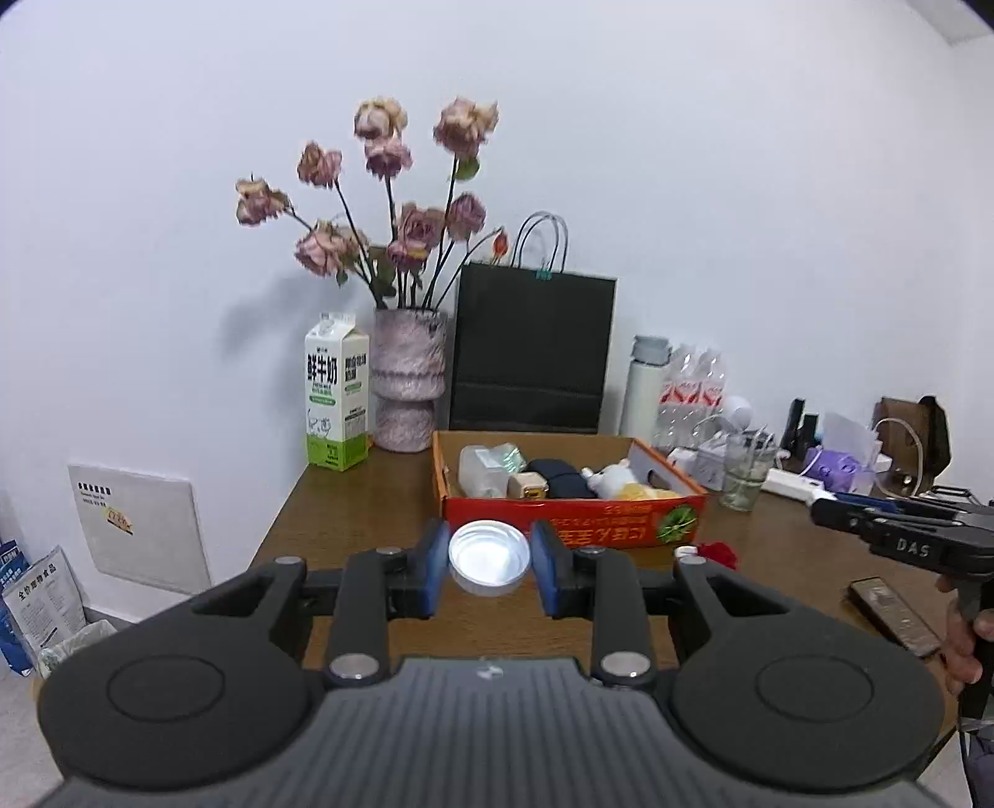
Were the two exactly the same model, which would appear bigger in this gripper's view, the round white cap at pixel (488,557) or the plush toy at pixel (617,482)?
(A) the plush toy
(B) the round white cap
(B) the round white cap

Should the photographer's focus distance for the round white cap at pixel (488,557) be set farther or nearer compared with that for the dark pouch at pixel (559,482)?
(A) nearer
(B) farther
(A) nearer

